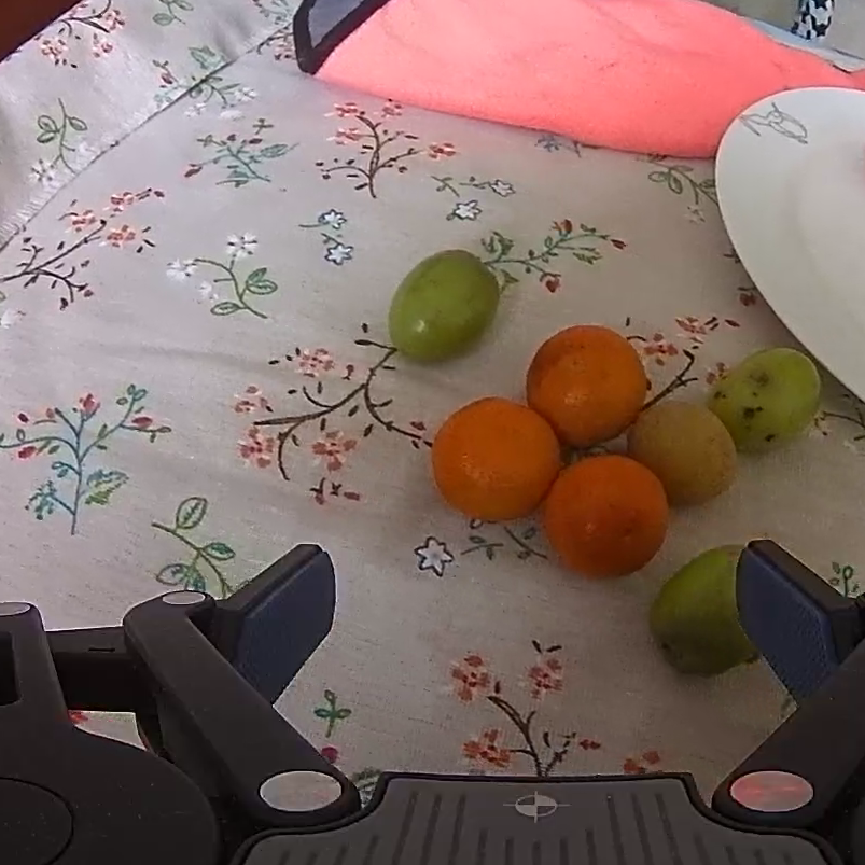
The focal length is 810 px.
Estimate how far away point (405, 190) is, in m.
0.28
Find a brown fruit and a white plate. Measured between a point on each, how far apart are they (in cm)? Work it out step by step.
Brown fruit: at (684, 449), depth ≈ 20.3 cm
White plate: at (862, 309), depth ≈ 26.7 cm
Gap in the image plane ≈ 8.6 cm
Depth gap = 26.7 - 20.3 = 6.4 cm
Straight-line distance = √(gap in the image plane² + depth gap²) = √(8.6² + 6.4²) = 10.7 cm
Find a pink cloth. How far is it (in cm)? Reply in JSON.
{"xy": [538, 50], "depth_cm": 31.0}
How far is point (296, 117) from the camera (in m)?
0.30
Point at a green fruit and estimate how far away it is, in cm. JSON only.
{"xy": [695, 614], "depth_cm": 17.5}
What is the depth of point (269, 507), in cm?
20.0
